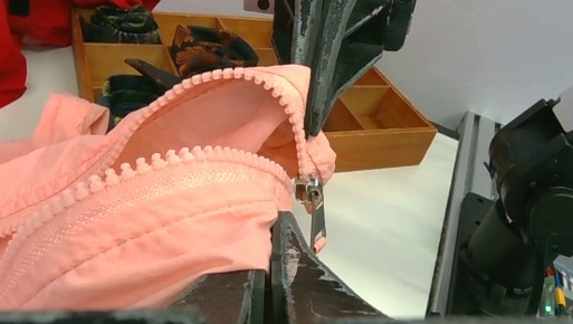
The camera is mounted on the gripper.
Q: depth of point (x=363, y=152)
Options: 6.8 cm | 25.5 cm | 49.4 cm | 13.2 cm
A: 49.4 cm
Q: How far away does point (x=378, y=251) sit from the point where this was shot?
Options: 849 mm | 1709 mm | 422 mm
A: 422 mm
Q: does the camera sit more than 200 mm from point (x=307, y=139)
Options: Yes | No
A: No
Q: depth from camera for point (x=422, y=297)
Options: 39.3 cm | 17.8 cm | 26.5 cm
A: 39.3 cm
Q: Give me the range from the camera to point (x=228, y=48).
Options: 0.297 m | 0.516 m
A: 0.516 m
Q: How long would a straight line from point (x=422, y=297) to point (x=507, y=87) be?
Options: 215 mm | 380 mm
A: 380 mm
